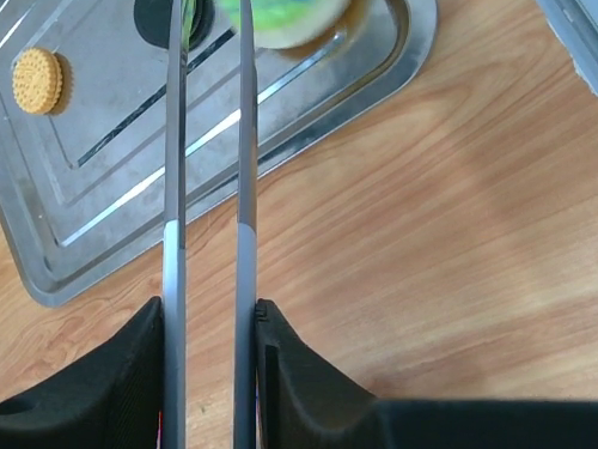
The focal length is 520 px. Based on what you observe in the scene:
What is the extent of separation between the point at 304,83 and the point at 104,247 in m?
0.185

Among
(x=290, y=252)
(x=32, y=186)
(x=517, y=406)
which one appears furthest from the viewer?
(x=32, y=186)

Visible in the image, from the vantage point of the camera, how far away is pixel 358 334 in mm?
280

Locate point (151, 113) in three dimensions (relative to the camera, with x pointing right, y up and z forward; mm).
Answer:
(-98, 73, 332)

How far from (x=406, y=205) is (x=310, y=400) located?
0.199 metres

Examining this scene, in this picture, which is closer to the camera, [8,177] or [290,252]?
[290,252]

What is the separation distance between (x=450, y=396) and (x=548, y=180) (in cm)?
11.2

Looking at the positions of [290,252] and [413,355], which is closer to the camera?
[413,355]

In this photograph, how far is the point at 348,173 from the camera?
0.277 metres

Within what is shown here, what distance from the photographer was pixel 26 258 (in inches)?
15.23

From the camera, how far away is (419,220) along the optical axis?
263 millimetres

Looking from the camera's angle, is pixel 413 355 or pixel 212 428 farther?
pixel 212 428

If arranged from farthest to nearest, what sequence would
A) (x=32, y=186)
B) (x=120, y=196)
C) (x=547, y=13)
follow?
1. (x=32, y=186)
2. (x=120, y=196)
3. (x=547, y=13)

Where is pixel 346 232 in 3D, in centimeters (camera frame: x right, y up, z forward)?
(2.4, -0.5, 28.0)

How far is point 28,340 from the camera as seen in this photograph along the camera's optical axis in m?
0.405

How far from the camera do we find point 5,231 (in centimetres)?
39.1

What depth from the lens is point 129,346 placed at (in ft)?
0.324

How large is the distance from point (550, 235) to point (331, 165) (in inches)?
4.25

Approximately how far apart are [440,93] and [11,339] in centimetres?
38.8

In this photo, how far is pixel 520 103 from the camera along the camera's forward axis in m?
0.242

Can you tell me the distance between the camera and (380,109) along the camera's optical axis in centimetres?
26.9

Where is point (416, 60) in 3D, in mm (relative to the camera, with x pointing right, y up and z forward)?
(53, 76, 250)

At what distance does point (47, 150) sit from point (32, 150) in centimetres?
1.8
